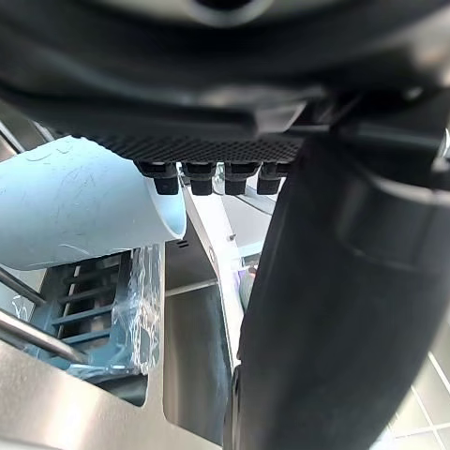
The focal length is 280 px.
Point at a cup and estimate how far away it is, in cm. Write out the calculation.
Pixel: (60, 216)
Edge pixels: (60, 139), (86, 259)
Size in pixels = sqrt((86 - 60)^2 + (259 - 139)^2) = 123 px
True size: about 6.9 cm
Depth = focal length * true size / size in pixels = 280 * 6.9 / 123 = 15.7 cm
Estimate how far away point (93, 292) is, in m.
0.21
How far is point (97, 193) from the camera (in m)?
0.14
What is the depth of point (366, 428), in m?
0.06
